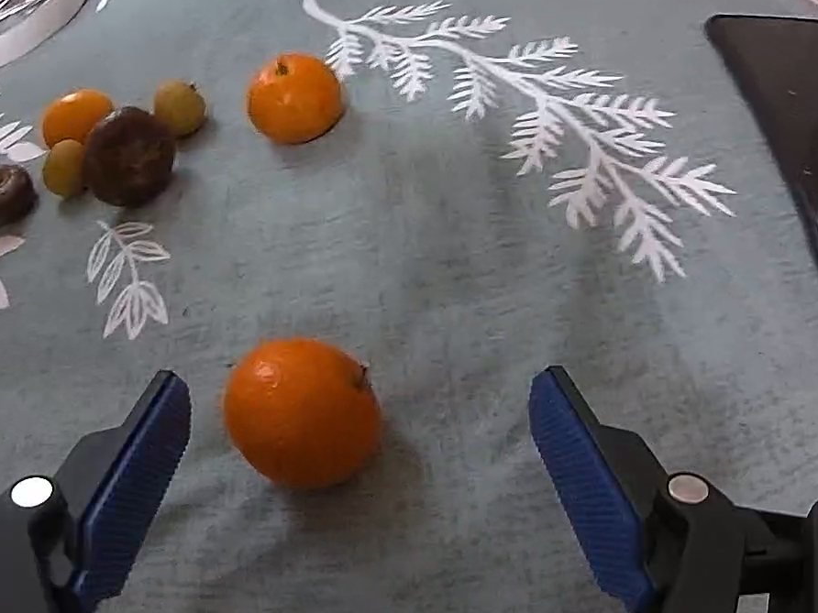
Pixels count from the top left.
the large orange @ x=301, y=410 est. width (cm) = 3.5
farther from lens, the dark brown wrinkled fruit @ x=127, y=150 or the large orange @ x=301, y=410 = dark brown wrinkled fruit
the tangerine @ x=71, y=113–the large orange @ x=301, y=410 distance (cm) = 22.1
